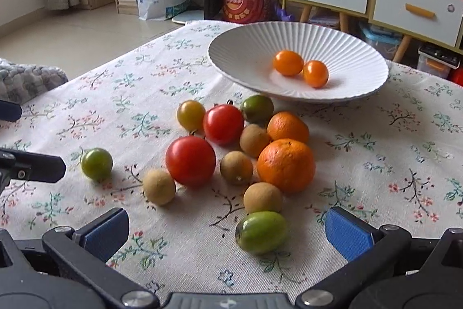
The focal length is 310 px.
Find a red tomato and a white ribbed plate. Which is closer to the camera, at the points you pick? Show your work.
Red tomato: pixel (189, 155), depth ≈ 21.6 cm
White ribbed plate: pixel (244, 52), depth ≈ 36.2 cm
Depths: 21.6 < 36.2
Answer: red tomato
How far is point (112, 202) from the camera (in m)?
0.214
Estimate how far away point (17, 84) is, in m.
0.327
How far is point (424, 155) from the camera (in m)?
0.247
